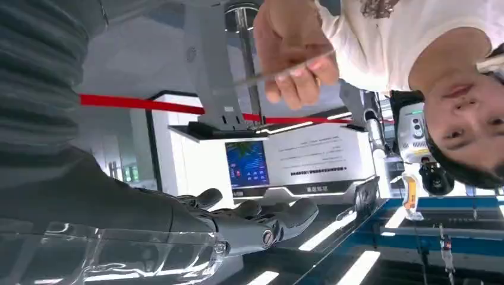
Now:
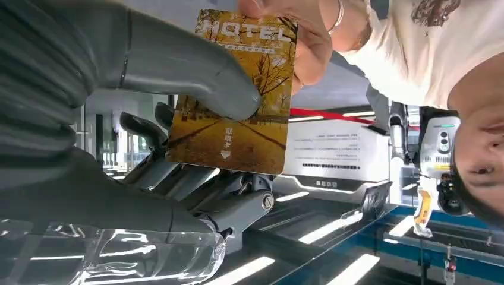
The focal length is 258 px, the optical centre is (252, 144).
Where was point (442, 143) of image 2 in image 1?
[416, 129]
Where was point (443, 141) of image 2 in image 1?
[416, 126]
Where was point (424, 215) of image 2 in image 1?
[413, 200]
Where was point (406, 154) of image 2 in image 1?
[385, 145]
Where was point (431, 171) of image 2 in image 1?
[411, 157]
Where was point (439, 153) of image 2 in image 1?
[415, 139]
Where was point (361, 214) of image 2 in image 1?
[355, 213]
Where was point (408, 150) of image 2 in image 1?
[386, 141]
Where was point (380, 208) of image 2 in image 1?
[371, 203]
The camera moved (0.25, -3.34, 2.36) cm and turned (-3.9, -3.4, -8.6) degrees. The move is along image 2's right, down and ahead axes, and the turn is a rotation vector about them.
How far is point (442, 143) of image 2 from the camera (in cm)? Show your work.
In image 1: (416, 129)
Lens distortion: small
Corrected for the turn = (416, 129) rotated by (3.9, 3.4, 8.6) degrees = (441, 137)
Shift in y = 137 - 143 = -6 px, too small to triangulate
Depth by eye ≈ 149.6 cm
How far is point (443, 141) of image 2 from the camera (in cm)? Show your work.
In image 1: (416, 126)
Lens distortion: small
Corrected for the turn = (416, 126) rotated by (3.9, 3.4, 8.6) degrees = (441, 134)
Shift in y = 134 - 141 = -7 px, too small to triangulate
Depth by eye ≈ 149.2 cm
